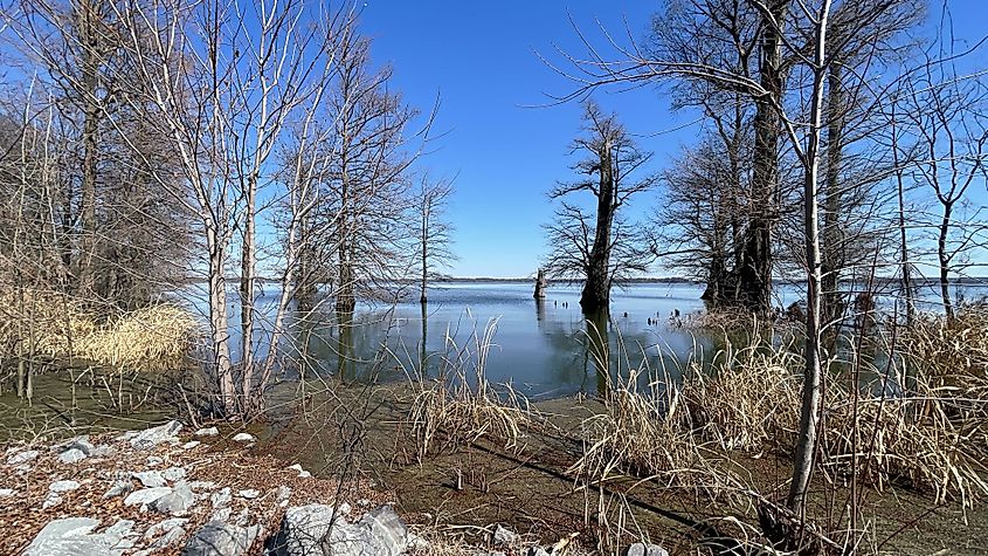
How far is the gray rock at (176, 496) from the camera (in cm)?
227.0
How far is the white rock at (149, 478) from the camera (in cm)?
251.4
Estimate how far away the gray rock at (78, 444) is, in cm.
297.8
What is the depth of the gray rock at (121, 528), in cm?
207.2
